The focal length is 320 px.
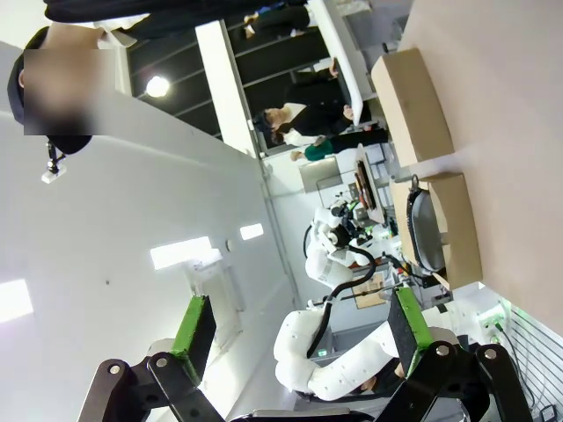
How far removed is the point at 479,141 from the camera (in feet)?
1.547

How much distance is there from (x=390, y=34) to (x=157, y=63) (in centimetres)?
580.4

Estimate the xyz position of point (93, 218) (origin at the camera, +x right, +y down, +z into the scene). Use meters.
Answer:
(-1.235, 0.011, 1.873)

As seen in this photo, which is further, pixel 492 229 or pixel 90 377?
pixel 90 377

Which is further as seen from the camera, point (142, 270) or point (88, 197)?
point (142, 270)

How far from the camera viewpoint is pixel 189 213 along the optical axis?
3.162 meters

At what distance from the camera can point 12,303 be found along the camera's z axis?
113.5 centimetres

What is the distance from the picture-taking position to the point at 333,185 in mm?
5825

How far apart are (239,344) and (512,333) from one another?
300.7 centimetres

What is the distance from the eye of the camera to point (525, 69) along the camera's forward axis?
0.273 metres

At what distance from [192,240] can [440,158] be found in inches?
106.23

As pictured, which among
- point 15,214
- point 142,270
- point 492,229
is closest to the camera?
point 492,229

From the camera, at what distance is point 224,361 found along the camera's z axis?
2.894m

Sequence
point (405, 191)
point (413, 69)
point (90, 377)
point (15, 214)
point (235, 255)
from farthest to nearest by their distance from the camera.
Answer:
point (235, 255)
point (90, 377)
point (15, 214)
point (405, 191)
point (413, 69)

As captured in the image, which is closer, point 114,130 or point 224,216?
point 114,130

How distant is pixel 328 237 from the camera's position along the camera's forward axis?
1.117 metres

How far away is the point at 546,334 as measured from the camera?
0.520m

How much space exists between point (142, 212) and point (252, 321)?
204.3 centimetres

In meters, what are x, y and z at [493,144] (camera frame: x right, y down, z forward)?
(0.335, -0.114, 0.425)

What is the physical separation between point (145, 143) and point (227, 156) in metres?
2.067

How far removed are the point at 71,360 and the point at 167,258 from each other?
4.206 ft

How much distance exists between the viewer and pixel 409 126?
0.606 metres

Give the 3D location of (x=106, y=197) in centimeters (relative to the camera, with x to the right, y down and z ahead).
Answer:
(-123.2, -13.6, 203.2)
